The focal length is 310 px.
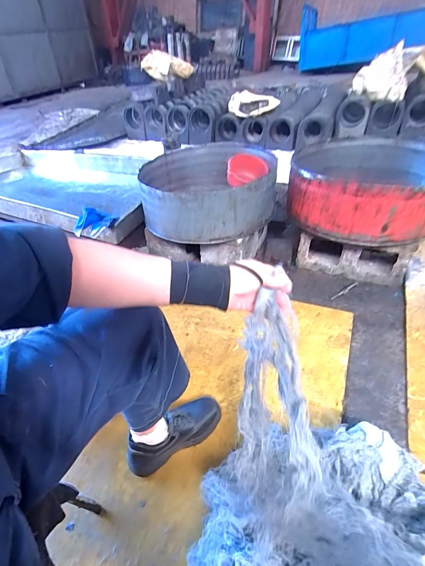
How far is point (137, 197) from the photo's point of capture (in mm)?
1696

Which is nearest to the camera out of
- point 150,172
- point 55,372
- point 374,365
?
point 55,372

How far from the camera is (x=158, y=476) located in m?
0.71

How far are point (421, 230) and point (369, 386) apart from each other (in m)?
0.54

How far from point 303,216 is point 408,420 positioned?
2.390 feet

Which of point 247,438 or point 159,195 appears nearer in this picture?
point 247,438

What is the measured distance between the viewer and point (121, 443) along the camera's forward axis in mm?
764

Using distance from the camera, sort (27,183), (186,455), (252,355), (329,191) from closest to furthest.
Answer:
(252,355) < (186,455) < (329,191) < (27,183)

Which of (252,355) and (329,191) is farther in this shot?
(329,191)

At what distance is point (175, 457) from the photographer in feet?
2.44

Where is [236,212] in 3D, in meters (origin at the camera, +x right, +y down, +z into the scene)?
(0.074, -0.244, 1.168)

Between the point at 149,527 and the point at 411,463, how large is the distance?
56.5 centimetres

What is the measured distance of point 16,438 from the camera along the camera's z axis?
35.8 cm

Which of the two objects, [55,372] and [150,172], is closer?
[55,372]

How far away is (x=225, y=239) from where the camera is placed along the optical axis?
3.942 ft

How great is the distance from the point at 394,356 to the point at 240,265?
0.77 m

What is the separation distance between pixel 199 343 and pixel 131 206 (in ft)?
3.17

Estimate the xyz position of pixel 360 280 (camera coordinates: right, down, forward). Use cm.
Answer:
(54.6, 0.0, 124.3)

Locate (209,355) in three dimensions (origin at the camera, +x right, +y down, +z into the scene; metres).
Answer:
(-0.018, 0.243, 1.003)

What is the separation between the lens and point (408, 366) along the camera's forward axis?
0.93 metres

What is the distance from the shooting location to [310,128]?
8.484 ft

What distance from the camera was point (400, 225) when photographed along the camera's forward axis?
1.07 metres

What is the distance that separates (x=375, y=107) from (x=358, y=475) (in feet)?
8.51
